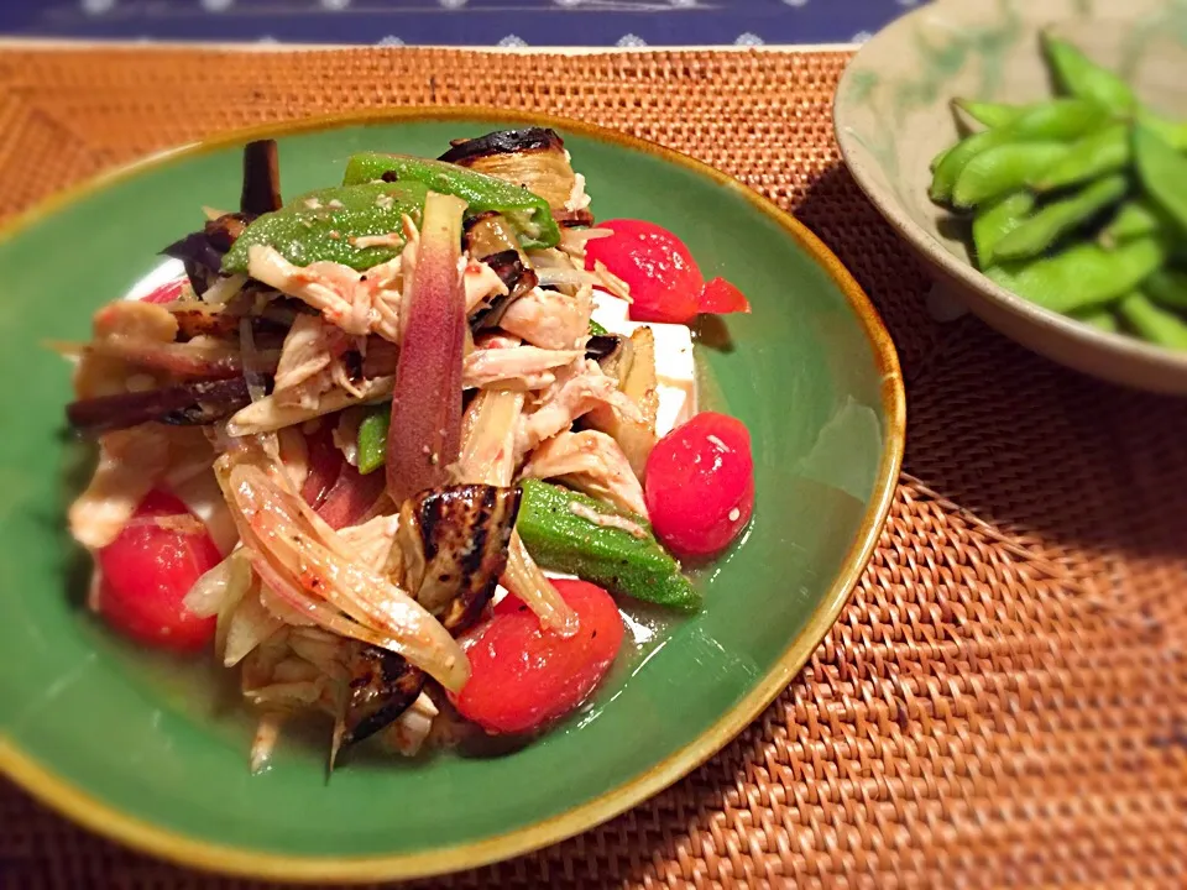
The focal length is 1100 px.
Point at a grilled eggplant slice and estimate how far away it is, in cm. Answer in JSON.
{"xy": [162, 407], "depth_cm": 21.1}
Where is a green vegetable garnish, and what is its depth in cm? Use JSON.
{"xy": [466, 189], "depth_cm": 23.3}
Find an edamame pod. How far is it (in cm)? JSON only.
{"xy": [1081, 275], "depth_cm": 27.4}
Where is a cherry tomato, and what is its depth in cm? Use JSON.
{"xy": [538, 661], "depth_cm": 21.0}
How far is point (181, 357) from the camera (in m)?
0.214
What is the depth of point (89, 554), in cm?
21.0
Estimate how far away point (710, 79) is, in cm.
34.8
